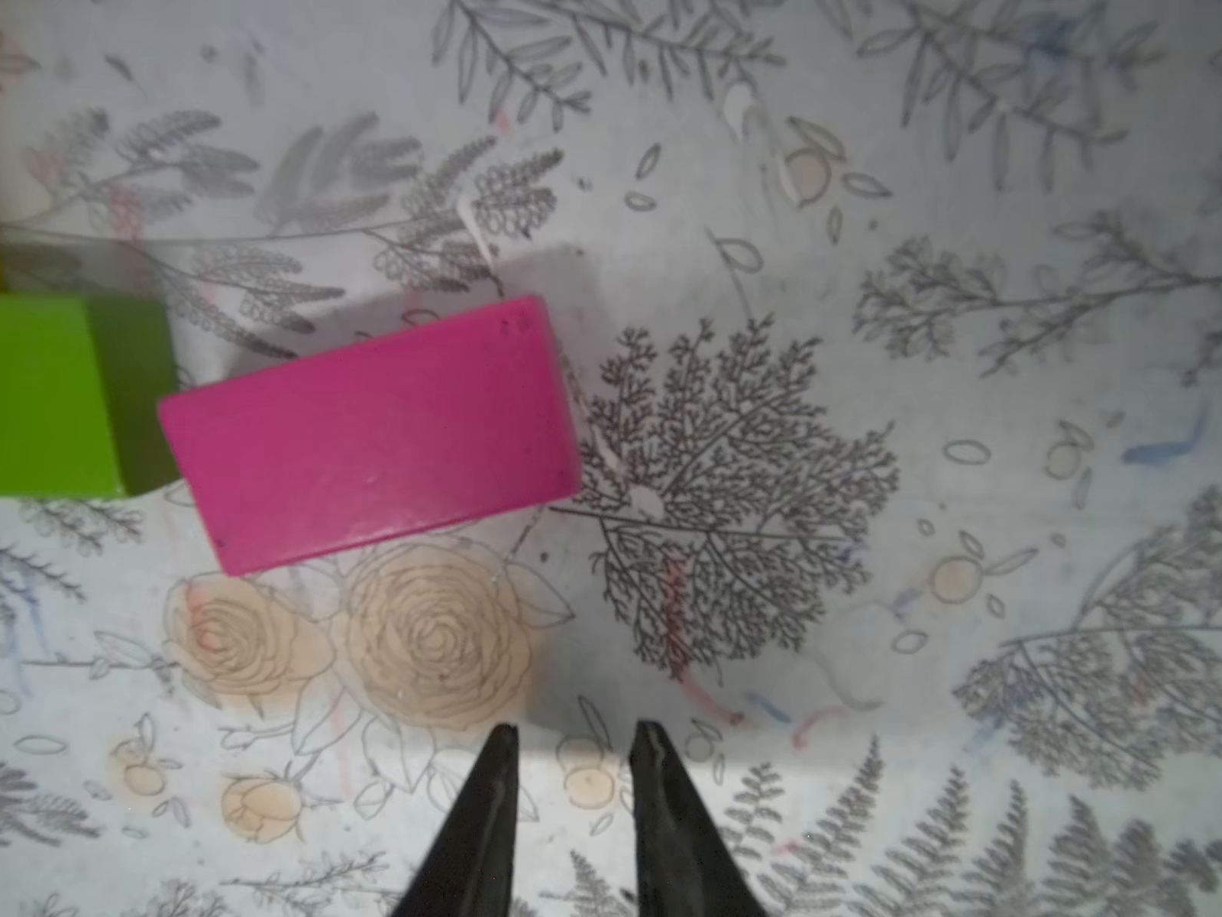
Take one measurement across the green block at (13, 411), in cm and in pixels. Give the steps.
Physical size ≈ 2.9 cm
Opposite edges: (13, 294), (13, 494)
Size in pixels = 494 − 294 = 200 px
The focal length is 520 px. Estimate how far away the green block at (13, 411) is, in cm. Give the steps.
Distance from the camera = focal length × physical size ÷ size in pixels = 520 × 2.9 ÷ 200 = 7.5 cm
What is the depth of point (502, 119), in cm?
8.0
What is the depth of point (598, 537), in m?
0.095
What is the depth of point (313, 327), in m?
0.088
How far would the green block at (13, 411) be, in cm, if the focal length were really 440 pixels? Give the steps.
Distance from the camera = focal length × physical size ÷ size in pixels = 440 × 2.9 ÷ 200 = 6.4 cm
